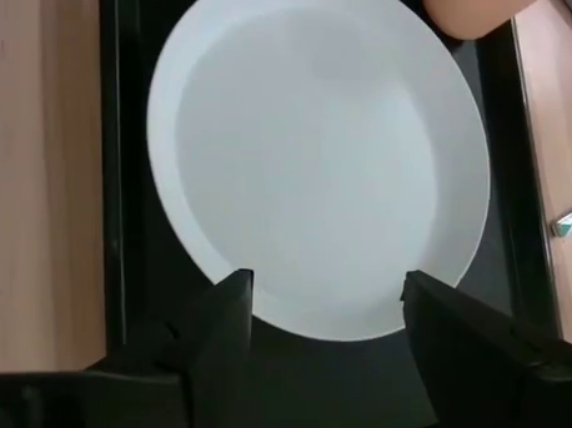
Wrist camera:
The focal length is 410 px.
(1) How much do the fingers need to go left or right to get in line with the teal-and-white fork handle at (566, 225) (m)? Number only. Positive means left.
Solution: -0.249
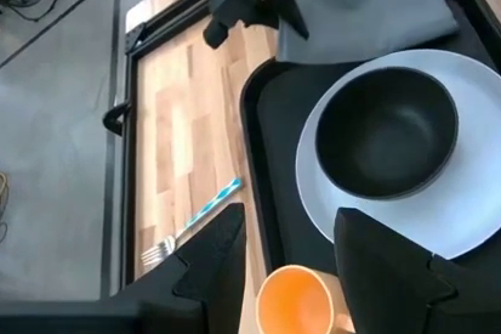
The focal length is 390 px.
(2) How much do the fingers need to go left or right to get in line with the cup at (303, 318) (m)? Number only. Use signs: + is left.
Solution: -0.045
